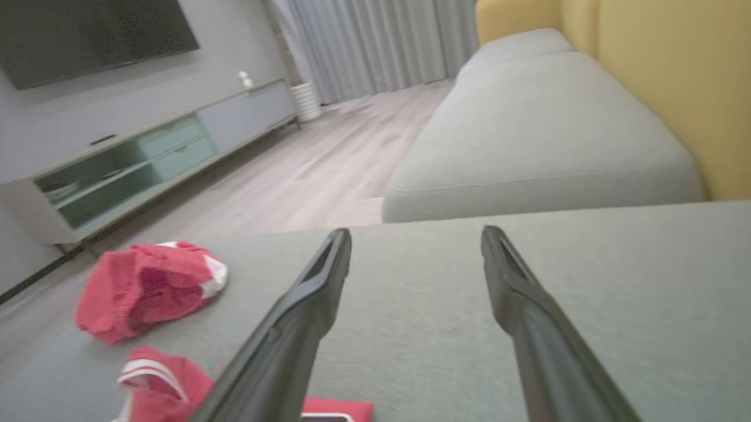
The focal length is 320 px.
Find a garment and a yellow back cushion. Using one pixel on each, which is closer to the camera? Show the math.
Garment: at (156, 281), depth ≈ 37.3 cm
Yellow back cushion: at (716, 19), depth ≈ 45.5 cm
Depths: 37.3 < 45.5
Closer: garment
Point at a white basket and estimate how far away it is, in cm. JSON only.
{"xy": [304, 92], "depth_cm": 327.3}
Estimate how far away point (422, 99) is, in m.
2.944
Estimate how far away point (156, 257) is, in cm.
36.5
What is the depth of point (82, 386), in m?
0.329
